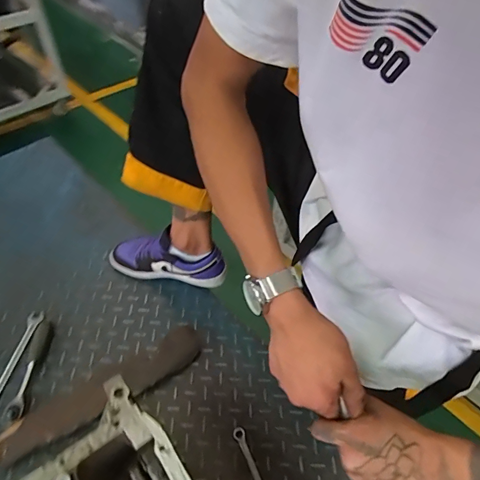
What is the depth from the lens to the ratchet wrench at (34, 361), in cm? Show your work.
Opposite edges: (49, 320), (10, 421)
Real span across the line of sight ≈ 19.9 cm
Span in pixels = √((49 − 10)² + (421 − 320)²) = 108 px
Focal length ≈ 380 px
Distance from the camera = focal length × real span ÷ span in pixels = 380 × 19.9 ÷ 108 = 70.0 cm
